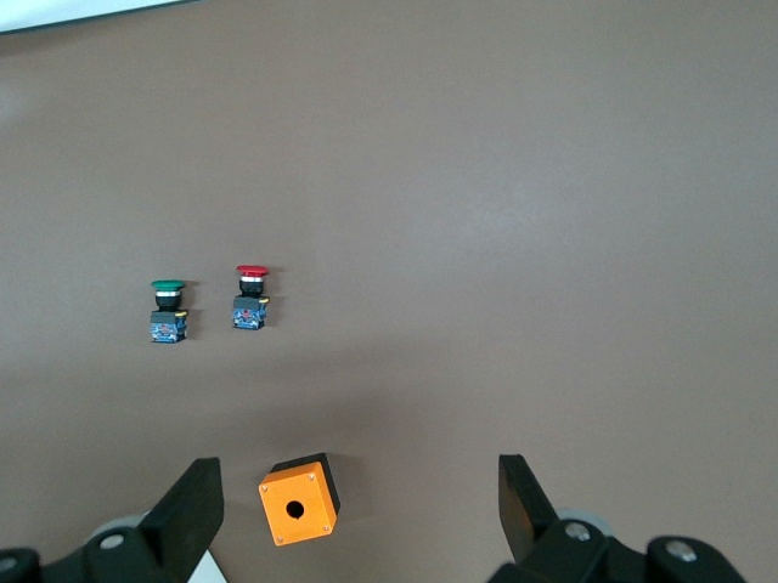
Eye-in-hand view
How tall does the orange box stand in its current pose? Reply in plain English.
It's 6.4 cm tall.
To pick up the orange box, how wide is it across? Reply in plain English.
Roughly 8.7 cm.
